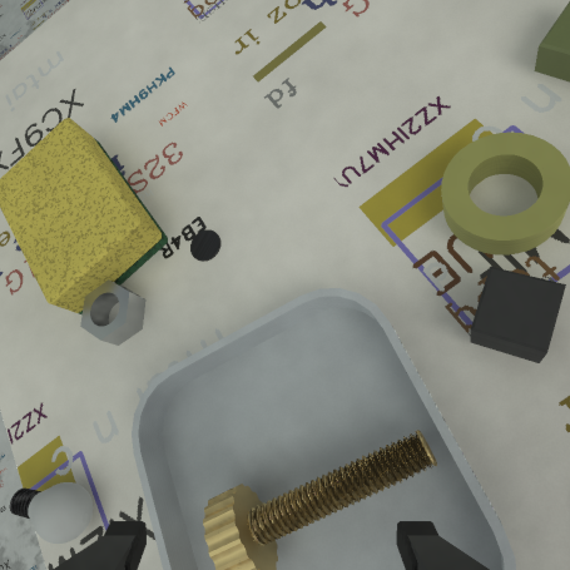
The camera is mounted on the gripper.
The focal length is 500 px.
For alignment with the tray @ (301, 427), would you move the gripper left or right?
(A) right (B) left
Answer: A
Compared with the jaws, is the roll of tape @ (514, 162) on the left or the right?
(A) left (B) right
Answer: B
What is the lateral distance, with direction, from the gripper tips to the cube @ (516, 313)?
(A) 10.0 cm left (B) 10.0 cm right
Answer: B
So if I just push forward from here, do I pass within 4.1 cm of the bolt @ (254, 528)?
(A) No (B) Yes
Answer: A
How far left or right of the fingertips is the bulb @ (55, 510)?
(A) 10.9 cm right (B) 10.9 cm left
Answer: B
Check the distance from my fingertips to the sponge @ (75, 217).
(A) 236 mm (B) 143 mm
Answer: A
